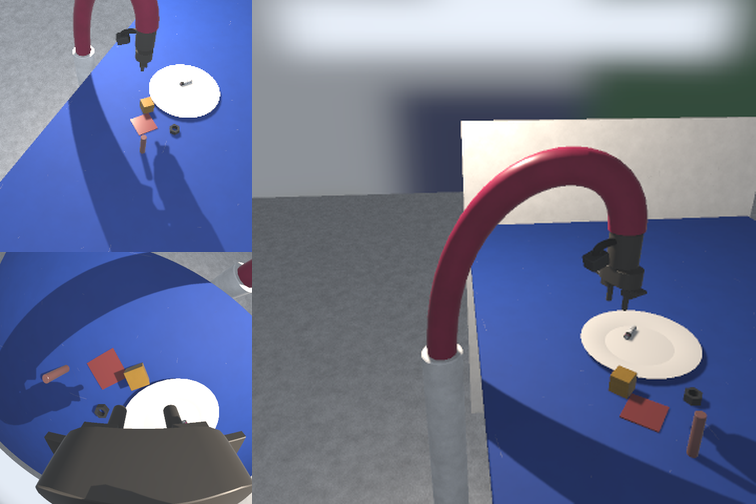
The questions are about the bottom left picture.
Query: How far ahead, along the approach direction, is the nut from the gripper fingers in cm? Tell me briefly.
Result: Measured along the approach axis, the fingertips are short of the nut by 18.4cm.
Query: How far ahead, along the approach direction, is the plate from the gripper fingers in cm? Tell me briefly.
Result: Measured along the approach axis, the fingertips are short of the plate by 18.5cm.
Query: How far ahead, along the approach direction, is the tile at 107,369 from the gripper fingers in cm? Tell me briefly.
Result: Measured along the approach axis, the fingertips are short of the tile at 107,369 by 19.2cm.
